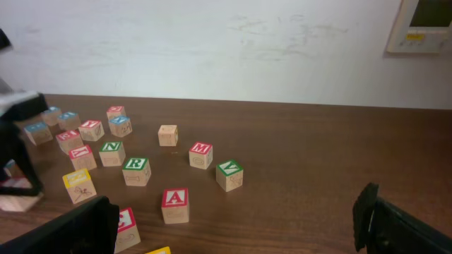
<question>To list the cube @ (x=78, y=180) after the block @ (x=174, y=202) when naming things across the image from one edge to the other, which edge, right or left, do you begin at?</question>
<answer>right</answer>
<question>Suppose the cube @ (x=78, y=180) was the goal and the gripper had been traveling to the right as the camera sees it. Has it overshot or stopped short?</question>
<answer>overshot</answer>
